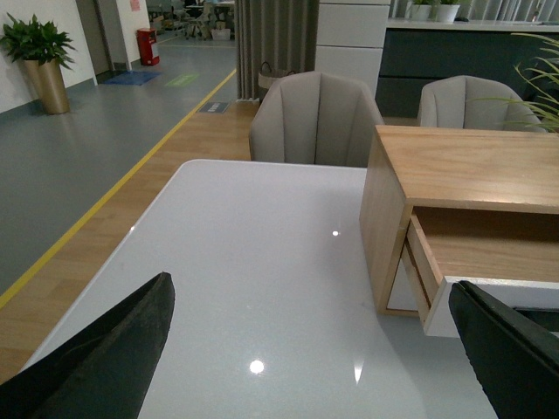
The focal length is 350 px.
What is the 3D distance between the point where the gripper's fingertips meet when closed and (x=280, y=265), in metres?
0.534

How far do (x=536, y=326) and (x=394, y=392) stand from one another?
417 millimetres

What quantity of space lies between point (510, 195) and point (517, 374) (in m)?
0.412

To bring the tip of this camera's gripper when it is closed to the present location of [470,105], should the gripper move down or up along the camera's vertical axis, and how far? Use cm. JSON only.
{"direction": "up", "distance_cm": 41.8}

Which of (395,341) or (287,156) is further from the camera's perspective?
(287,156)

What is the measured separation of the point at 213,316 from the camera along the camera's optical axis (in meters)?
0.532

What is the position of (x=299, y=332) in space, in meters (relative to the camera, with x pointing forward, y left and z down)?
(0.507, -0.029, 0.172)

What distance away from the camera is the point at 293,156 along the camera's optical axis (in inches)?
50.94

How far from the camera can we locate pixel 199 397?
42.3 centimetres

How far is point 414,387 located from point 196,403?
0.891ft

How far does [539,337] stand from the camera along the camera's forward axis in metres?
0.074

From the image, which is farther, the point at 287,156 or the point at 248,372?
the point at 287,156

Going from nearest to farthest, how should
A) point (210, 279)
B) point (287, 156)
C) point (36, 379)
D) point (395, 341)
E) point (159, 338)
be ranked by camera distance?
point (36, 379) < point (159, 338) < point (395, 341) < point (210, 279) < point (287, 156)

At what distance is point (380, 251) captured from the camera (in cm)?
52.4

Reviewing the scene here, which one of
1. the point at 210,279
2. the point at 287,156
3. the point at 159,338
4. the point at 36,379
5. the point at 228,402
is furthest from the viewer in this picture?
the point at 287,156

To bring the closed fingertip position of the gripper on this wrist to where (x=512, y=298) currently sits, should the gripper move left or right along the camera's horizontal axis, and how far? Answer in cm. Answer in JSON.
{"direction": "right", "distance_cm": 20.8}

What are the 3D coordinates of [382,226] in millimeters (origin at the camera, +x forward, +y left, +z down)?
(520, -154, 18)

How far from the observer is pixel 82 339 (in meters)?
0.071

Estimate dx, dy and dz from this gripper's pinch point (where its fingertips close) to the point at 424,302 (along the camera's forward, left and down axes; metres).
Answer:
(0.264, -0.145, 0.072)

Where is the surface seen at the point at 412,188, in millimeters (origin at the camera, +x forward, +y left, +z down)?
(426, -164, -31)

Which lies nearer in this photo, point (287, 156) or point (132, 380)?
point (132, 380)

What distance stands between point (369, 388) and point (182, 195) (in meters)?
0.598

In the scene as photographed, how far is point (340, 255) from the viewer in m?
0.659

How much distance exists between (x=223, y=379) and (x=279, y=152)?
0.918 meters

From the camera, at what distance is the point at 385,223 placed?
1.647 feet

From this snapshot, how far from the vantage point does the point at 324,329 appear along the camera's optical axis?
0.512m

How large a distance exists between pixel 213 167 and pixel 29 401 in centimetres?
94.5
